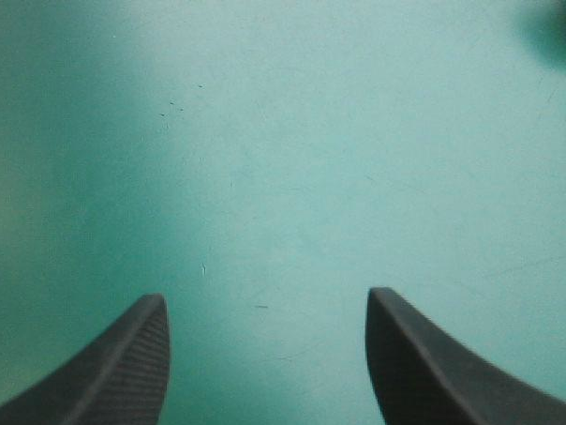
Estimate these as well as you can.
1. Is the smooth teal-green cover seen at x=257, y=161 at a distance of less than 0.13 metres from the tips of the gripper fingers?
No.
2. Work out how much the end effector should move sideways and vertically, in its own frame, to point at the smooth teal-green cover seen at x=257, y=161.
0.003 metres to the left, 0.032 metres down.
